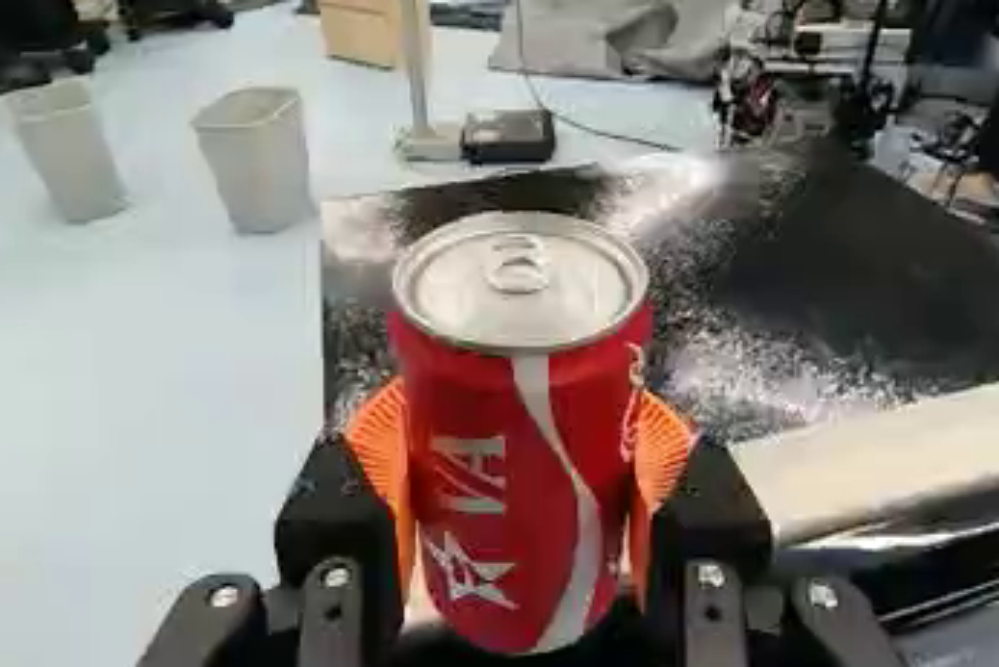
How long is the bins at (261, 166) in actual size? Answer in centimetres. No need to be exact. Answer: about 47 cm
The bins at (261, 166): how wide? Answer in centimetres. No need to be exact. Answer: about 28 cm
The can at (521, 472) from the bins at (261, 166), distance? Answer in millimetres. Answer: about 2137 mm
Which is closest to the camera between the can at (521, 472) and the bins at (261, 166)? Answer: the can
